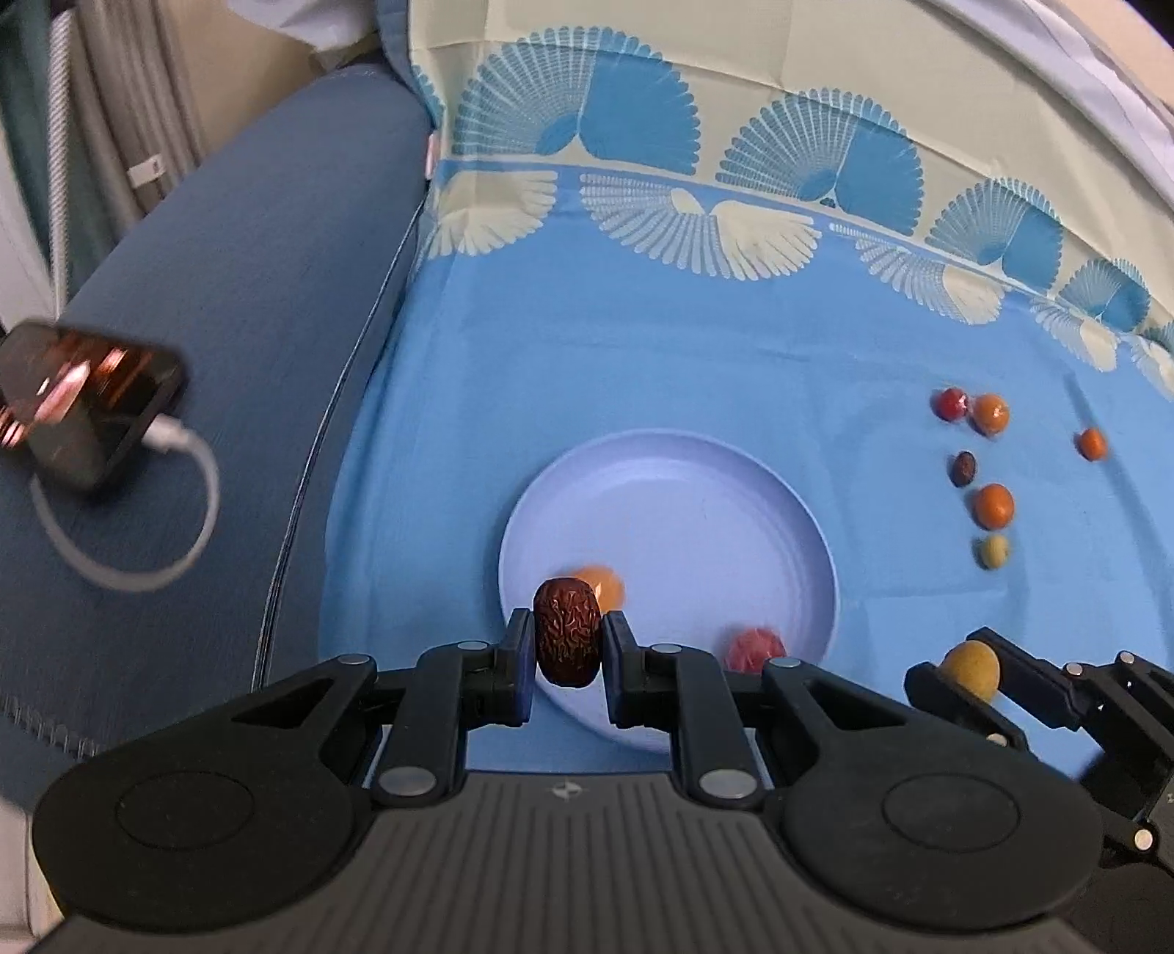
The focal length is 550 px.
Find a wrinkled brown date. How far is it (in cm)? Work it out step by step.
Pixel: (564, 604)
Edges: (567, 577), (567, 686)
Size in pixels = 686 - 577 = 109 px
Real size ≈ 2.8 cm
Depth = focal length * real size / size in pixels = 550 * 2.8 / 109 = 14.1 cm
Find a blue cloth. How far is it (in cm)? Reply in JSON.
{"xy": [548, 343], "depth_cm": 42.2}
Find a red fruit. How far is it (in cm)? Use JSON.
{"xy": [952, 405], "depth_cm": 39.8}
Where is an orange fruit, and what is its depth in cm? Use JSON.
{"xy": [992, 501], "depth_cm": 33.8}
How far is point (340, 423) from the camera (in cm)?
34.0
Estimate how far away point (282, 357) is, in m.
0.263
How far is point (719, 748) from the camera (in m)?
0.067
